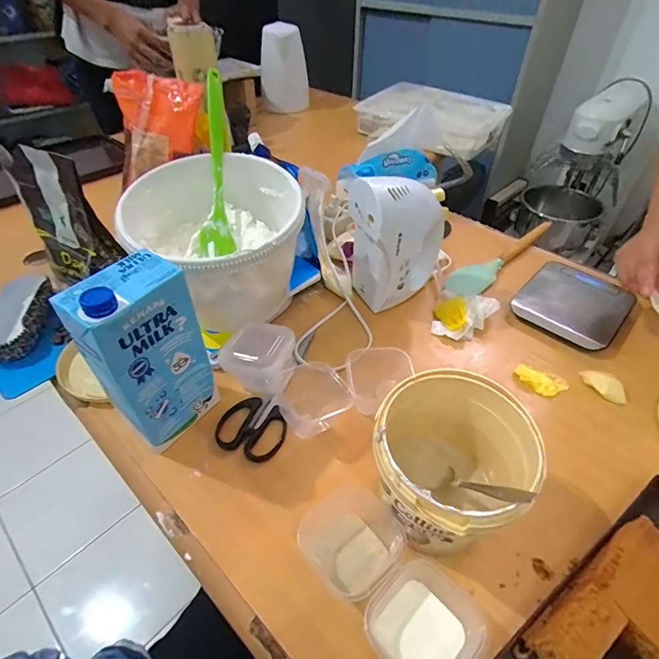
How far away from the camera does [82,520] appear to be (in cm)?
178.8

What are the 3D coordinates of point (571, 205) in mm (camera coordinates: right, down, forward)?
(1052, -537, 1755)

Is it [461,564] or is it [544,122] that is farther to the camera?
[544,122]

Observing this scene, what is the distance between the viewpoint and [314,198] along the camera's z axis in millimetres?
665

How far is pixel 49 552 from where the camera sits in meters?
1.745

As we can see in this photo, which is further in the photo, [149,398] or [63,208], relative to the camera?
[63,208]

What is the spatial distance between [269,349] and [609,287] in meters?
0.537

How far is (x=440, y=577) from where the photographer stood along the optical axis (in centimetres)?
33.3

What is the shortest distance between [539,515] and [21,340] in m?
0.645

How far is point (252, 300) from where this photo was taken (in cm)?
48.2

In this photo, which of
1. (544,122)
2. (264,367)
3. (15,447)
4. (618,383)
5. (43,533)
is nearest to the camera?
(264,367)

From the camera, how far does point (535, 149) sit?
2082 millimetres

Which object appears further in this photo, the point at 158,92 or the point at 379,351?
the point at 158,92

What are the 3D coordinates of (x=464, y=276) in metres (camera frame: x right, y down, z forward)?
(0.223, -0.088, 0.669)

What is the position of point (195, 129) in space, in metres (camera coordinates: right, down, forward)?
(-0.191, -0.284, 0.574)

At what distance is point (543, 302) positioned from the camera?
599mm

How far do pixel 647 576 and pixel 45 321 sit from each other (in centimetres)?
71.5

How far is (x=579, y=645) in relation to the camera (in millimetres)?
297

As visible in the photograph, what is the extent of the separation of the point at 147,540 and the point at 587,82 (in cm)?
248.0

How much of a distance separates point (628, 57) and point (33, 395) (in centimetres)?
263.3

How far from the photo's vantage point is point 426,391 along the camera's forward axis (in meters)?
0.373

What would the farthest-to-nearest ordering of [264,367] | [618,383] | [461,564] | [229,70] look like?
[229,70]
[618,383]
[264,367]
[461,564]

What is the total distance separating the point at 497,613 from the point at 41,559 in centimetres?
209.1
